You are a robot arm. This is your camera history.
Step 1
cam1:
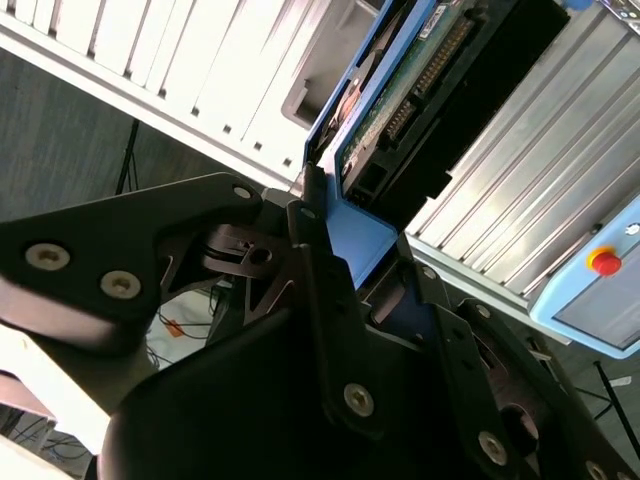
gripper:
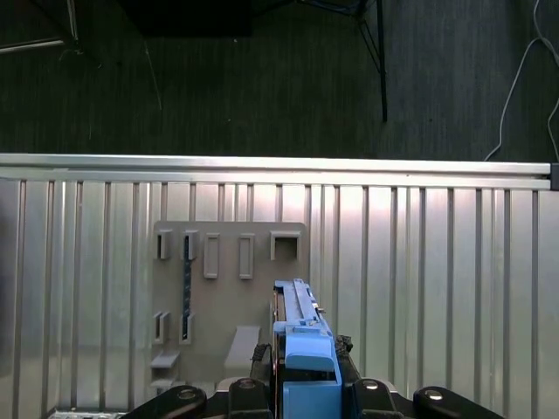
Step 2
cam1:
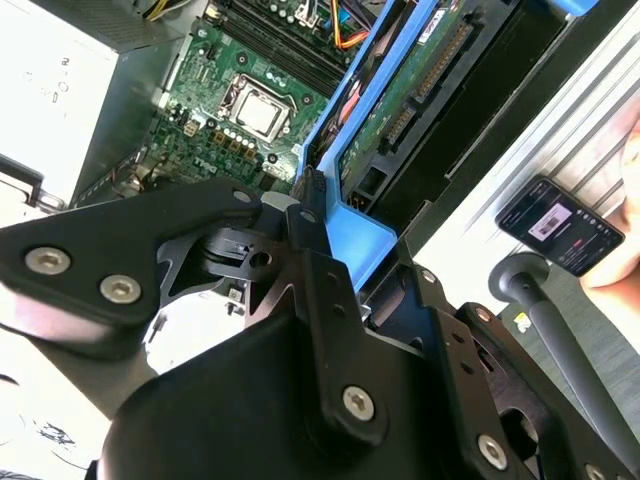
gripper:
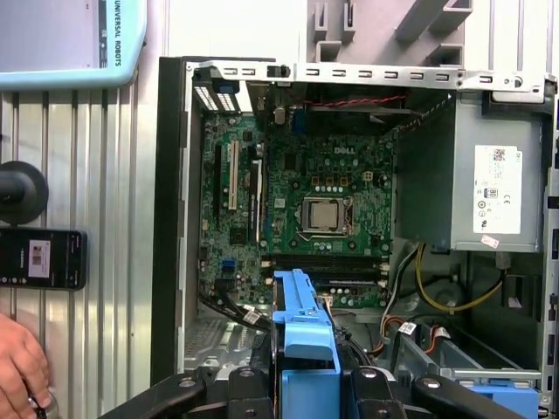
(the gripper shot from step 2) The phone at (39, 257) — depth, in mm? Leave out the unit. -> 447
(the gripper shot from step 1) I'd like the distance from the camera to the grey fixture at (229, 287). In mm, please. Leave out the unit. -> 463
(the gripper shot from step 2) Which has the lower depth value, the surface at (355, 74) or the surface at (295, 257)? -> surface at (355, 74)
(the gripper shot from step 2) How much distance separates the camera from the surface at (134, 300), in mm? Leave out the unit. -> 459
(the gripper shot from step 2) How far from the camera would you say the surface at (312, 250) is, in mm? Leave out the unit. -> 443
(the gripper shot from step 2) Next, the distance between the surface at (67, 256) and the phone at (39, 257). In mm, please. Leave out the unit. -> 38
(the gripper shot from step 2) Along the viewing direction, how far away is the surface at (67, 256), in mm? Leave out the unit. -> 445
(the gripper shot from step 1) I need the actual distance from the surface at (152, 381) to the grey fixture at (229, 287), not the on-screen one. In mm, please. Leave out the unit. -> 150
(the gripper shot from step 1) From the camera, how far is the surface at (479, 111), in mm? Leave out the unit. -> 1299
